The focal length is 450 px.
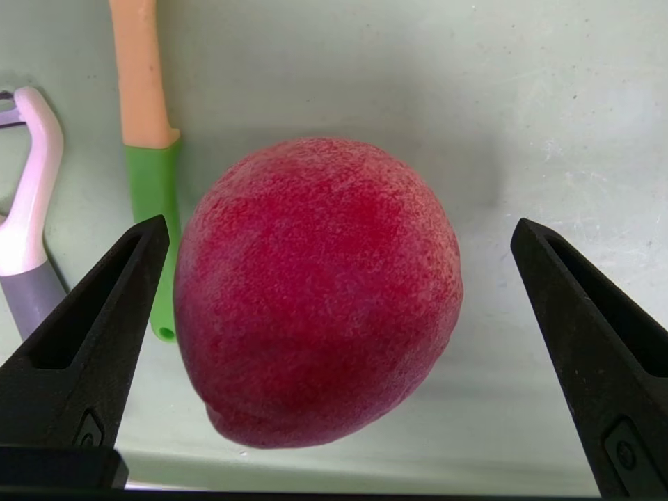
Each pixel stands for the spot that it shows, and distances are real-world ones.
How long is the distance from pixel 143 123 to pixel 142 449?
0.16 metres

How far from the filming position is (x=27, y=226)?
0.14 meters

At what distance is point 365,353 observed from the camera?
85mm

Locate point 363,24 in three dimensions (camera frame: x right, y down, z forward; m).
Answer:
(0.008, -0.059, 0.119)

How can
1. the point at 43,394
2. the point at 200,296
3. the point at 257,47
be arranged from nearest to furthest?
1. the point at 43,394
2. the point at 200,296
3. the point at 257,47

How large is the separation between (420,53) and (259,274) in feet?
0.26

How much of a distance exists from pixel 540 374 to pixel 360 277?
114 mm

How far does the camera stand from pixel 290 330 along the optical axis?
0.08 m

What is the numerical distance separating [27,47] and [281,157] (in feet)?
0.31

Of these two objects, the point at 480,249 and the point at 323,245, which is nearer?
the point at 323,245

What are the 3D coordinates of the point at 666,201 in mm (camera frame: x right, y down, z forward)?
(94, -14, 135)

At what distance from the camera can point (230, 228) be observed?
88 mm

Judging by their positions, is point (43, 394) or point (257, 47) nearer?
point (43, 394)

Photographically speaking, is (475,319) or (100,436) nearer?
(100,436)

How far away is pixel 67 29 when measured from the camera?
125mm

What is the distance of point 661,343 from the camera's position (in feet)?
0.27

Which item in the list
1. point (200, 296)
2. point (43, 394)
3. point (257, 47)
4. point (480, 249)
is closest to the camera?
point (43, 394)

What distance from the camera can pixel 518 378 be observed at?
16.8cm

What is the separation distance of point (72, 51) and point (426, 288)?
122 mm

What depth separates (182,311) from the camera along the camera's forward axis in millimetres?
90

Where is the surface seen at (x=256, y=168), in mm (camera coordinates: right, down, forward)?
(-17, -18, 96)

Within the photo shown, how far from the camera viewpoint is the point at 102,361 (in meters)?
0.08

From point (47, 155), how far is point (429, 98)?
0.12 m
